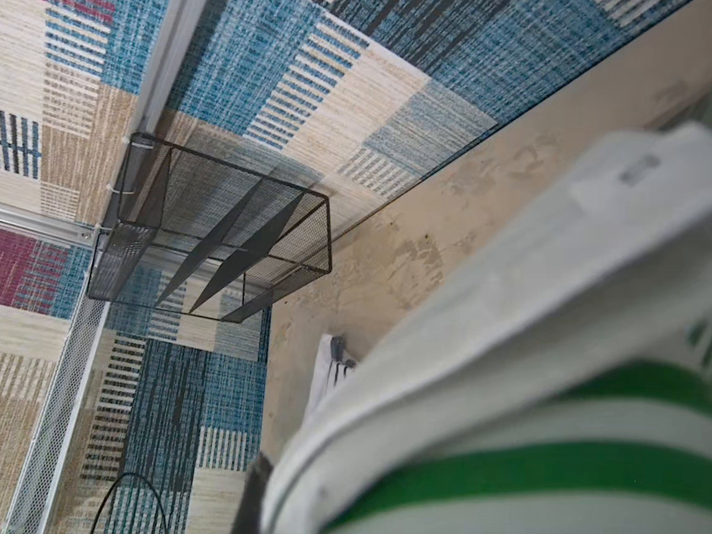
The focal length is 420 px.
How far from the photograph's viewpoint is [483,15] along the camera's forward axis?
42.5 cm

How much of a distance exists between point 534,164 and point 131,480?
0.802 metres

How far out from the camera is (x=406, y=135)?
1.869ft

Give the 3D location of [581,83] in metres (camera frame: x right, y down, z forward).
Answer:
(0.224, -0.177, 0.466)

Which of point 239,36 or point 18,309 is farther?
point 18,309

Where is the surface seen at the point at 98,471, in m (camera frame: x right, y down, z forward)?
(-0.465, 0.344, 0.702)

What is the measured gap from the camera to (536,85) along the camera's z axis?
50.0cm

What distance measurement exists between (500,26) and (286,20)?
8.45 inches

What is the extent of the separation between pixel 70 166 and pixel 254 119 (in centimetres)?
32.4

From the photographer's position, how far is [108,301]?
2.238 feet

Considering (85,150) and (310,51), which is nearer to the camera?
(310,51)

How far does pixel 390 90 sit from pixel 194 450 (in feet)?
2.368

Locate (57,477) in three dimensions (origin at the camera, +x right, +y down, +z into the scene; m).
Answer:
(-0.459, 0.303, 0.588)

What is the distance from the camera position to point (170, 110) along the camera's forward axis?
20.03 inches

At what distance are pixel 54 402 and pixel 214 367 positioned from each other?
12.79 inches

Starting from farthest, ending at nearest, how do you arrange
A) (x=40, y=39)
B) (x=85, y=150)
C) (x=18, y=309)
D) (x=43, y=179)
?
1. (x=18, y=309)
2. (x=43, y=179)
3. (x=85, y=150)
4. (x=40, y=39)

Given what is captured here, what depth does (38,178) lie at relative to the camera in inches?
24.16

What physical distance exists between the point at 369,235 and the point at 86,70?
46.0 centimetres

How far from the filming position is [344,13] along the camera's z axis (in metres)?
0.413

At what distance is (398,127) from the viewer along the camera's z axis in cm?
55.8

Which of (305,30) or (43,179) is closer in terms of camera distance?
(305,30)

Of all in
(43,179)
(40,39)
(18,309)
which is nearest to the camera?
(40,39)

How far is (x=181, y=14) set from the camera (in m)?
0.350
